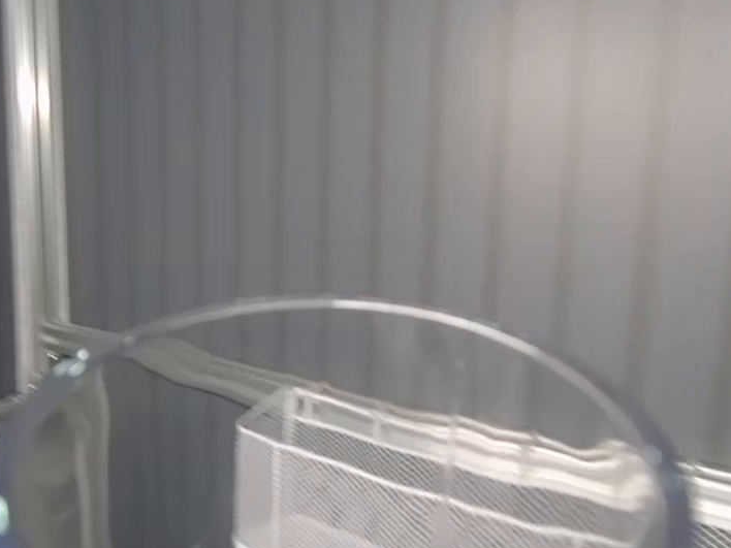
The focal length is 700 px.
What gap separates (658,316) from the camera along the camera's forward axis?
501 millimetres

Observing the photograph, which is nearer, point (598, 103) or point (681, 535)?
point (681, 535)

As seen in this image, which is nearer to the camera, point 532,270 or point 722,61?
point 722,61

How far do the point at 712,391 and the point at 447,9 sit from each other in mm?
335

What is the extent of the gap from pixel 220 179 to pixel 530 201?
33.4 centimetres

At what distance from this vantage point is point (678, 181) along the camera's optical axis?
49.0cm

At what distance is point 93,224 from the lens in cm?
85.2

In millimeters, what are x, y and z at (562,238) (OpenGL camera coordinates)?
(146, 23, -534)

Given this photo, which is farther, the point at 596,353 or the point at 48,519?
the point at 596,353

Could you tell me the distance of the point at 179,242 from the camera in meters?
0.769

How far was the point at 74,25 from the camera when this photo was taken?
845 millimetres

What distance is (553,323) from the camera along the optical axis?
0.541 m

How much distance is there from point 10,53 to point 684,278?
0.784m

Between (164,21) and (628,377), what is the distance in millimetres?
576

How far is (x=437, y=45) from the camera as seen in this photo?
1.914 ft

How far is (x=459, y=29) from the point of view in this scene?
1.875ft

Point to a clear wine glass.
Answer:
[329, 508]

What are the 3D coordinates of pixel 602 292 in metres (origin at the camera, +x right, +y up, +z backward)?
(0.173, -0.015, -0.521)
